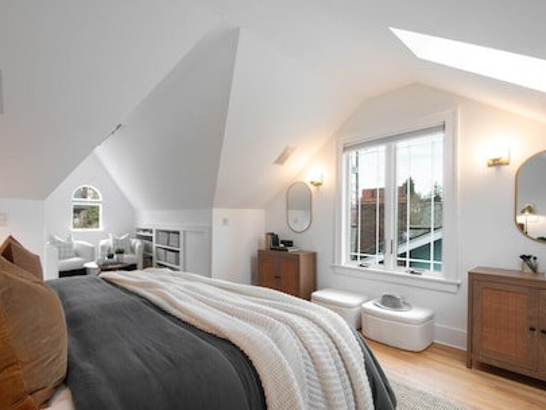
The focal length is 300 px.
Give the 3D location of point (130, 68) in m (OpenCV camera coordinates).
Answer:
(-1.17, -1.10, 2.36)

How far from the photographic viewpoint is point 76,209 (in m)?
5.95

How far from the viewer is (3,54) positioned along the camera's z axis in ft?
6.05

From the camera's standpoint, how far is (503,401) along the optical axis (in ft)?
7.56

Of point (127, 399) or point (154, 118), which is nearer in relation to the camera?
point (127, 399)

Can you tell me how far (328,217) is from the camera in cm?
417

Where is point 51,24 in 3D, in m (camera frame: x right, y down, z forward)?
(-1.48, -1.20, 1.88)

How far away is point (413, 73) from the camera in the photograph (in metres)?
3.30

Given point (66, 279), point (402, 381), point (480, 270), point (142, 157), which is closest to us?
point (66, 279)

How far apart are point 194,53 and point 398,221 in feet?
9.05

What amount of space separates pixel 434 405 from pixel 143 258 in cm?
515

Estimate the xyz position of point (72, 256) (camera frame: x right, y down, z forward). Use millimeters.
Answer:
(-3894, 998, 5180)

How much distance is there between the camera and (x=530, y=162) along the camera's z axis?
301 centimetres

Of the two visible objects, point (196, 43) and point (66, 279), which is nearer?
point (66, 279)

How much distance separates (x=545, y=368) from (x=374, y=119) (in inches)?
105

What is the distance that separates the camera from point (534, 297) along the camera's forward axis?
2.54 m

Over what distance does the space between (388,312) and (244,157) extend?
2251mm

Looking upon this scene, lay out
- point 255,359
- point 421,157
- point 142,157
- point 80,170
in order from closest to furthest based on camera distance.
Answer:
point 255,359 < point 421,157 < point 142,157 < point 80,170

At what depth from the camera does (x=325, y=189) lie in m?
4.23

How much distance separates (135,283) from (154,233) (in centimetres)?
405

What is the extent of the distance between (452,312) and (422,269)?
1.60 feet

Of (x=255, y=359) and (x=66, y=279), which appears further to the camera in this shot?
(x=66, y=279)

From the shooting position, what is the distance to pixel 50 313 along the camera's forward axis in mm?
831
